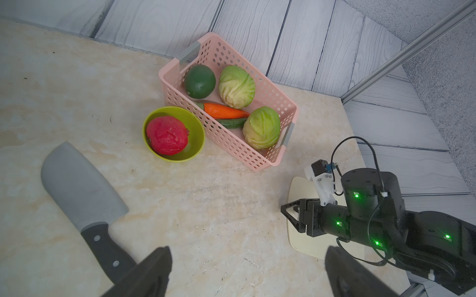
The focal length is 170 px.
Say whether the arm needs to shift left or right to align with the fruit.
Left

gripper to the bowl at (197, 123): go left or go right?
Left

Does the knife lie closer than 53 cm to the tips of the claw?
Yes

What depth does the camera see the bowl at?
34.9 cm

How much farther forward along the gripper's axis is the fruit than the fingertips?
21.6 cm

